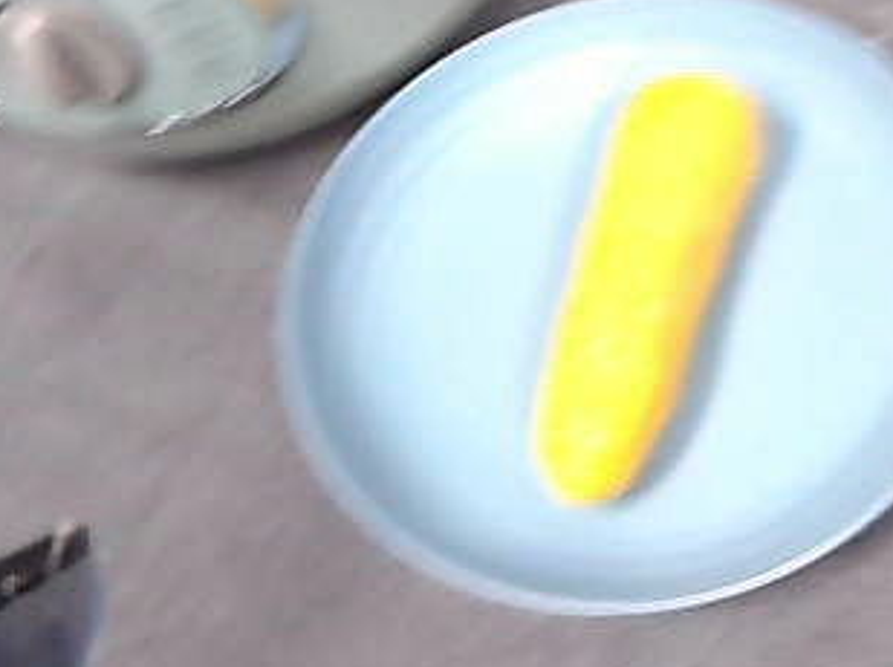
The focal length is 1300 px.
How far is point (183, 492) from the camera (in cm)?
38.4
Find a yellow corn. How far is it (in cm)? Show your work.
Pixel: (683, 154)
Edges: (567, 500), (708, 75)
Apparent size = √((708 - 567)² + (500 - 75)²) = 448 px
Real size ≈ 12.7 cm
Depth = focal length × real size / apparent size = 1300 × 12.7 / 448 = 36.9 cm
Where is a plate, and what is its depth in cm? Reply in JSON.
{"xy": [856, 313], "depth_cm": 36.0}
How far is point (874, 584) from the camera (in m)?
0.327
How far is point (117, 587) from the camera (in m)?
0.374
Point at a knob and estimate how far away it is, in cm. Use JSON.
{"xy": [59, 53], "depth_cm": 36.9}
